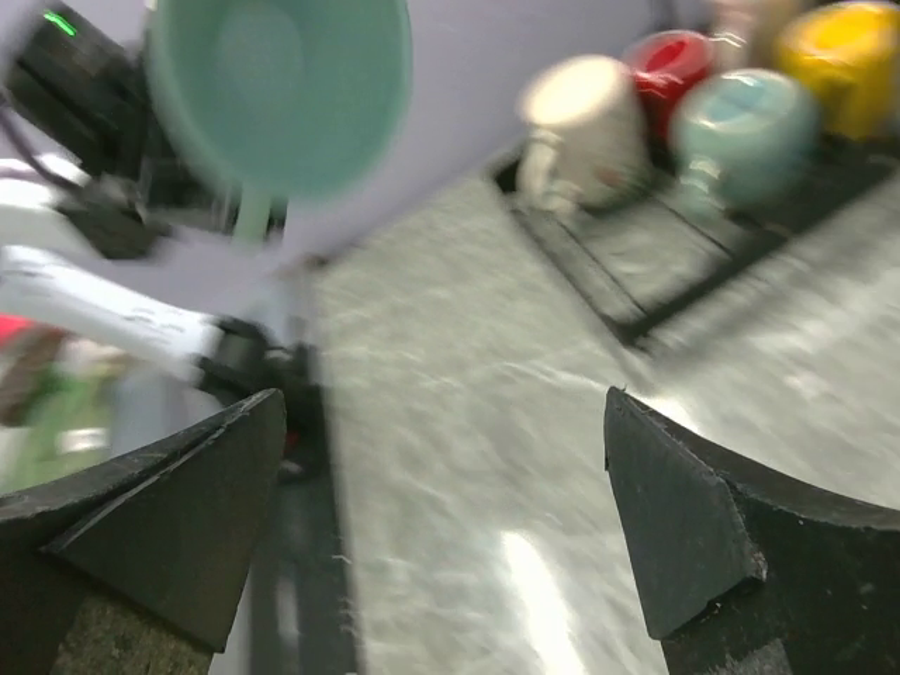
Relative to the end effector, the small teal ceramic cup at pixel (748, 127) falls on the right.
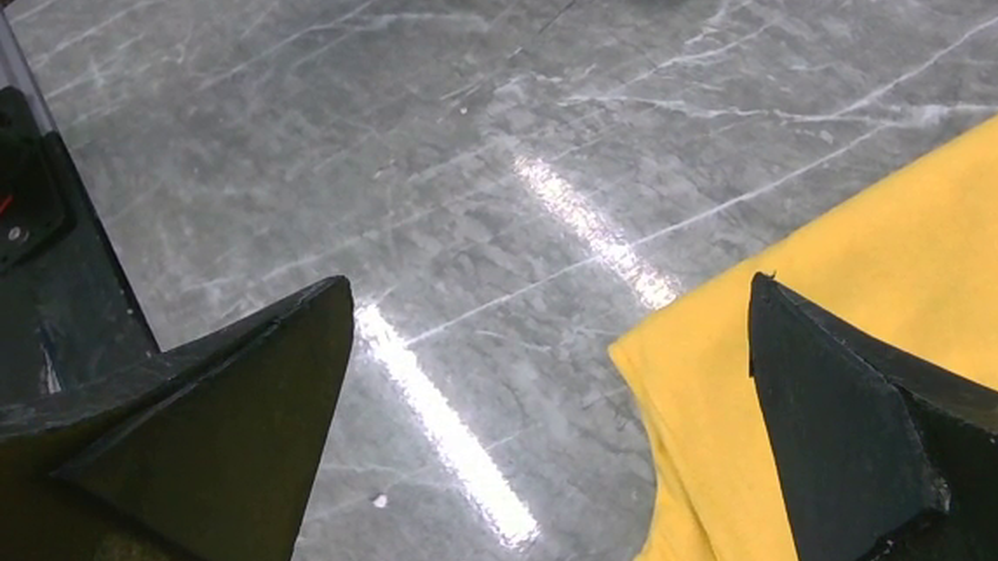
Relative to the end effector, the yellow cloth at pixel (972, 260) falls on the right.
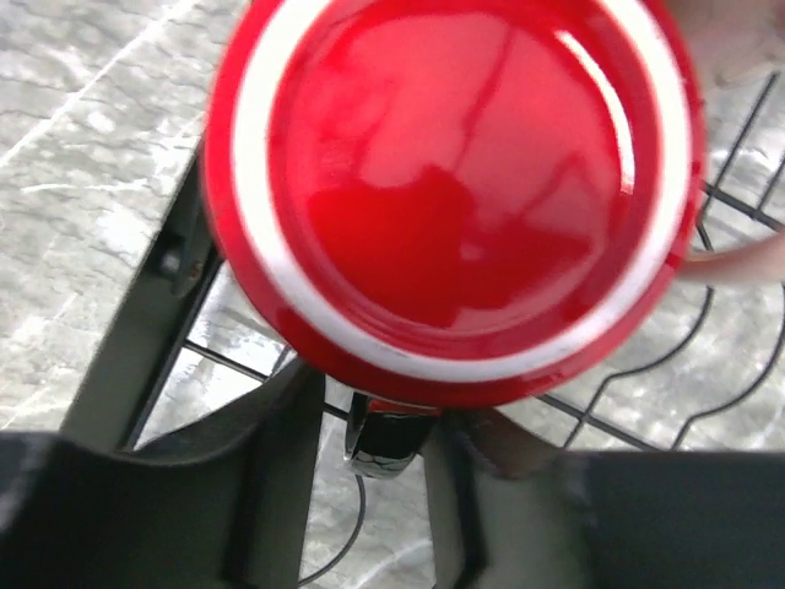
Relative to the end effector, the mug at pixel (454, 187) falls on the right.
